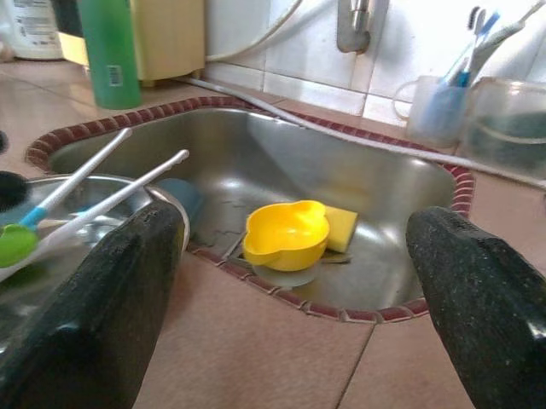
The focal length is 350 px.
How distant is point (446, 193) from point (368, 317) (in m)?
0.25

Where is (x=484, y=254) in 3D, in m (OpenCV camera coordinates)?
(0.042, 0.011, 0.068)

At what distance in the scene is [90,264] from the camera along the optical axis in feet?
0.22

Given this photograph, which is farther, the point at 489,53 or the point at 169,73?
the point at 169,73

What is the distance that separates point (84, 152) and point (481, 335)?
435mm

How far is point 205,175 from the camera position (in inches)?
23.07

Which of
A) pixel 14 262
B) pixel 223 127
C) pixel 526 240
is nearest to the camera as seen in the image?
pixel 14 262

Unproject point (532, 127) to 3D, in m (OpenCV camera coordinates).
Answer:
(0.270, -0.074, 0.351)

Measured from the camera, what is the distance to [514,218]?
0.31 meters

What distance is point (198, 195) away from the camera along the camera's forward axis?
48.8 centimetres

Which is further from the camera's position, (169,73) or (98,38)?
(169,73)

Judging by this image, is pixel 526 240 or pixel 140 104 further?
pixel 140 104

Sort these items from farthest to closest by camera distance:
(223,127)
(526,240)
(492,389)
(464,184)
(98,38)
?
(223,127), (98,38), (464,184), (526,240), (492,389)

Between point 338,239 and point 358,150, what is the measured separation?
130mm

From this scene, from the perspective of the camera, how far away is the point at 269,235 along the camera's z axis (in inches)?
17.79

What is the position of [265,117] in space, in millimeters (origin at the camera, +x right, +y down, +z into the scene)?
(-10, -130, 544)

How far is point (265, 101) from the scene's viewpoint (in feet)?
1.89

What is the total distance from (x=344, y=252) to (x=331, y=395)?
1.125 feet

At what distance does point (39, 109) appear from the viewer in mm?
451

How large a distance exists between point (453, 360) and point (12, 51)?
0.86m

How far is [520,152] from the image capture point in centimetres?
36.3

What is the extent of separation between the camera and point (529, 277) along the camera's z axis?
6.1 centimetres

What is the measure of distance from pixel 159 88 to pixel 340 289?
43.5 cm
